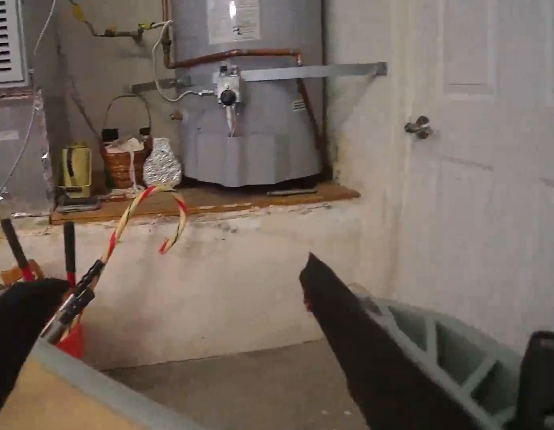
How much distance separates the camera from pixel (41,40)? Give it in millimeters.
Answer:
1138mm.
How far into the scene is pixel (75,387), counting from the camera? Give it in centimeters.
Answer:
27.6cm.
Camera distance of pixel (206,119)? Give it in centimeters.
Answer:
142.9cm.
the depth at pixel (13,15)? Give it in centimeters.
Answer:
92.9cm.
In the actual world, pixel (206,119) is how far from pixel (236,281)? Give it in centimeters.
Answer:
60.9cm.
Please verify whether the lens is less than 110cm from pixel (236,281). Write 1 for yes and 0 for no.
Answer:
0
